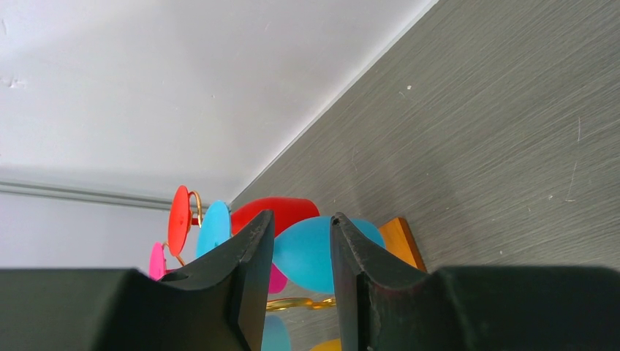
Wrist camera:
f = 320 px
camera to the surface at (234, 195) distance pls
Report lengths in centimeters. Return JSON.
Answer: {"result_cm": 103.6}
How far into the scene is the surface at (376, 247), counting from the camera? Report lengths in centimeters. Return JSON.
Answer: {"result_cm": 9.6}
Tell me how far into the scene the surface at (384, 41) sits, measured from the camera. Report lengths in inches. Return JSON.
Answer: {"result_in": 24.0}
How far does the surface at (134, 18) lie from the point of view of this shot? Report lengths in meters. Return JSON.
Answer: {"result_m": 0.502}
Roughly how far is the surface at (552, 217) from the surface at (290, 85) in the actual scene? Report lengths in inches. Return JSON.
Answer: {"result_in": 20.1}
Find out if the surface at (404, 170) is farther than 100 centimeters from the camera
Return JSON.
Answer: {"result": false}
